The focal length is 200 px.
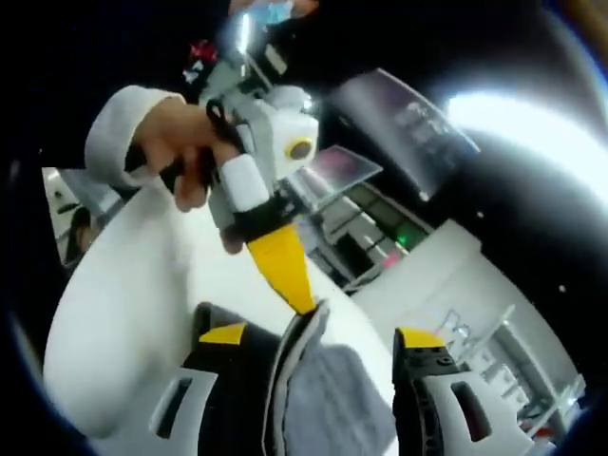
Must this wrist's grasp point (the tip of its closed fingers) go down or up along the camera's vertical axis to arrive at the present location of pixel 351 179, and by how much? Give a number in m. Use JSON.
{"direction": "up", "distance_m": 0.231}

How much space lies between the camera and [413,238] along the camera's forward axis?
356.4cm

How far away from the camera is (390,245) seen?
3768 millimetres

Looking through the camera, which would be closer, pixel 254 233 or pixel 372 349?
pixel 254 233

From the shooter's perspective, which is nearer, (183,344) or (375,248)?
(183,344)

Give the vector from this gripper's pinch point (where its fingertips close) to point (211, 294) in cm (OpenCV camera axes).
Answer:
(-11.7, 0.5, 5.1)

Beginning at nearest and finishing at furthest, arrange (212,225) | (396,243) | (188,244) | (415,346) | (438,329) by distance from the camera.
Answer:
(415,346)
(188,244)
(212,225)
(438,329)
(396,243)

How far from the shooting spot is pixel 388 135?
0.629m

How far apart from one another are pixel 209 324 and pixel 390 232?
4.118m

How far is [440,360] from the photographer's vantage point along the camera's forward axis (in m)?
0.063

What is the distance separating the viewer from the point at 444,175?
567 millimetres

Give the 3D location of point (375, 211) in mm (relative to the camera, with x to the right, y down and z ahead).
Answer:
(1350, -531, 4383)

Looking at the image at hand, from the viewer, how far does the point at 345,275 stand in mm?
2859

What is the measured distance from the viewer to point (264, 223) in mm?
108

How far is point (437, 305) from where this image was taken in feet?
7.521

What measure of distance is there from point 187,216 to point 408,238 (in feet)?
12.932

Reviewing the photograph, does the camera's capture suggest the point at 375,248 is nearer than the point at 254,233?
No

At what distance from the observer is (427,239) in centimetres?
286.0

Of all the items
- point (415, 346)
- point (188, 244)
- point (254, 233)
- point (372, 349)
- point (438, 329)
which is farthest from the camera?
point (438, 329)

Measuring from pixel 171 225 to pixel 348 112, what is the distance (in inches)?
29.67

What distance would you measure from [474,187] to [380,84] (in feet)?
8.059

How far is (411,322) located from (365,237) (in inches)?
85.40

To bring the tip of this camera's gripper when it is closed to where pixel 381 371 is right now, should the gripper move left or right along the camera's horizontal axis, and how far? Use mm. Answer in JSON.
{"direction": "right", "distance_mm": 204}

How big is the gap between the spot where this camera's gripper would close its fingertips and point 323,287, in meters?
0.571

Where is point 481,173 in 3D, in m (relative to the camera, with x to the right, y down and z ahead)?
(2.162, -0.807, 1.881)

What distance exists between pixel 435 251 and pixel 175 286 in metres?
3.243

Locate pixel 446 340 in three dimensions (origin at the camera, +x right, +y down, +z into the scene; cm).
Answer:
(169.4, 136.5, 193.0)
